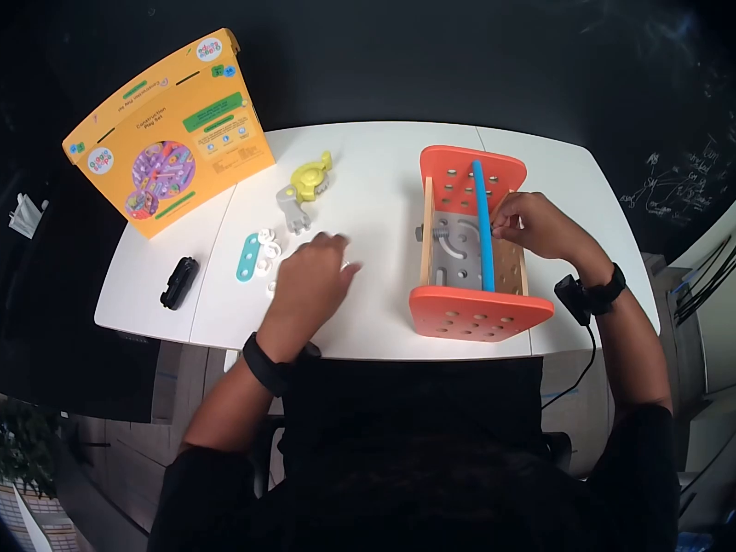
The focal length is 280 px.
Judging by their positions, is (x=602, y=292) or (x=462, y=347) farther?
(x=462, y=347)

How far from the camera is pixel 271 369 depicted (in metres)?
0.285

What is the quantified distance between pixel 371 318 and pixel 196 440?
12.22 inches

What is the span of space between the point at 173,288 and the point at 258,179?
1.019ft

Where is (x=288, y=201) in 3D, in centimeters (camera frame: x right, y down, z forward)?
(-15.0, -14.2, 50.9)

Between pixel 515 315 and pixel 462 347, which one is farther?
pixel 462 347

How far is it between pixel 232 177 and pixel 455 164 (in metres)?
0.490

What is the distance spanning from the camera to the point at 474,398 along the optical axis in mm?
399

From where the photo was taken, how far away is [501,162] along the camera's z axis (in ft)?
1.243

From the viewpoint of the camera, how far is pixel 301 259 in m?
0.322

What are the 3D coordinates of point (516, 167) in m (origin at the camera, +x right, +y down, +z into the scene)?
(0.233, -0.171, 0.376)

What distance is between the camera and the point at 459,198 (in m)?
0.463

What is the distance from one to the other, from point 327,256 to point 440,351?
0.712 feet

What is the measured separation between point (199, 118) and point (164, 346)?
3.306 feet

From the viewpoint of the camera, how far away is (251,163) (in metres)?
0.579

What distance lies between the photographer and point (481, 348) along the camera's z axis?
397 millimetres

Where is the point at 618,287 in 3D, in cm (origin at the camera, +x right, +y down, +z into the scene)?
(28.3, 1.1, 22.4)

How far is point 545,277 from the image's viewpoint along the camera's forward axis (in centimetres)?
44.8

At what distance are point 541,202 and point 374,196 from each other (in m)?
0.329

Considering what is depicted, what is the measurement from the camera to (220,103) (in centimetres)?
42.0
